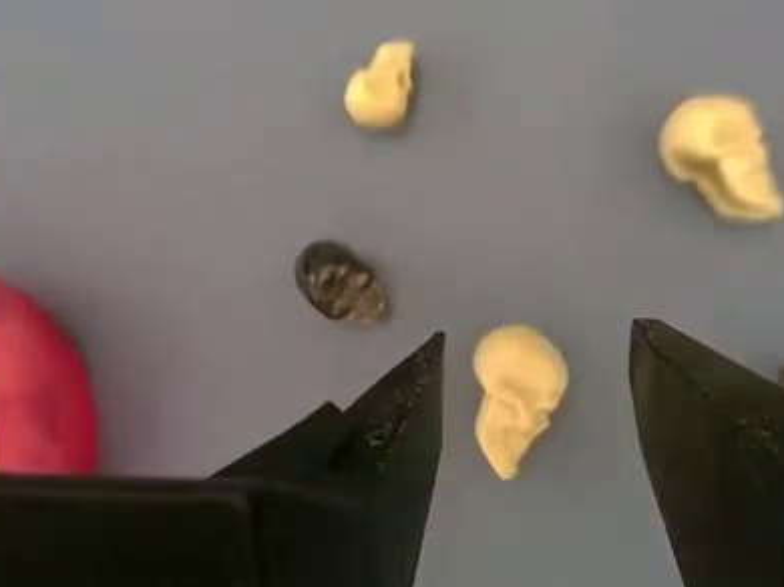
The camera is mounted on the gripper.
[INFO] the cream skull at x=521, y=370 span across (cm): 1.7
